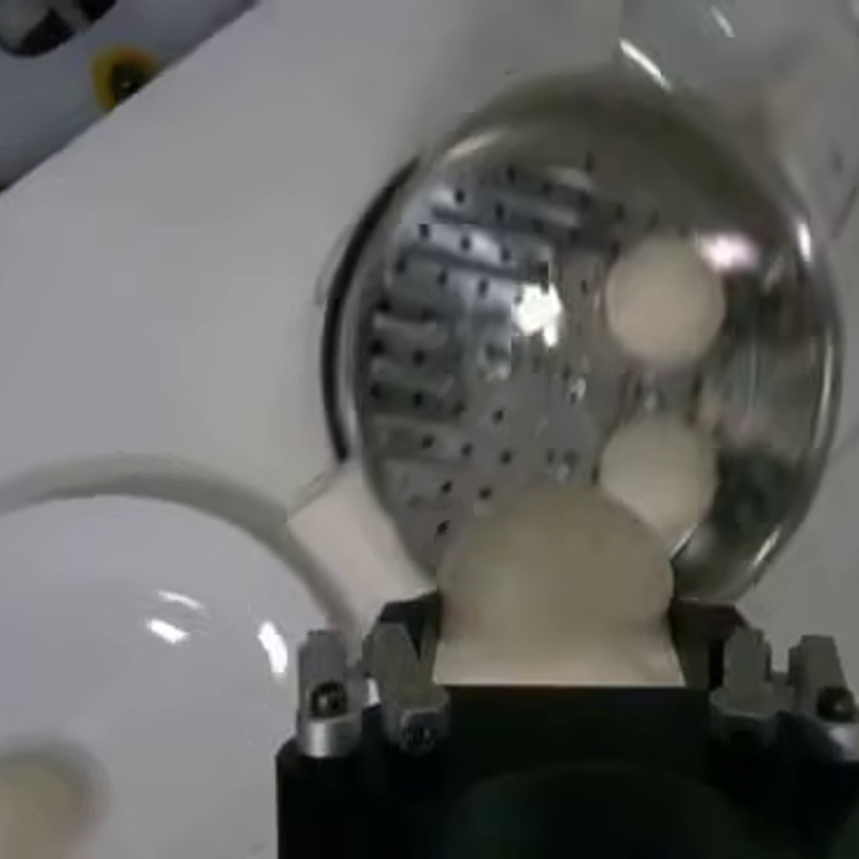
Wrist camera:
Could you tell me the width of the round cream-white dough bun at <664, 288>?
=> 7.3 cm
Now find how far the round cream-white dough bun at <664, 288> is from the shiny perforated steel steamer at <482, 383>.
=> 12.7 cm
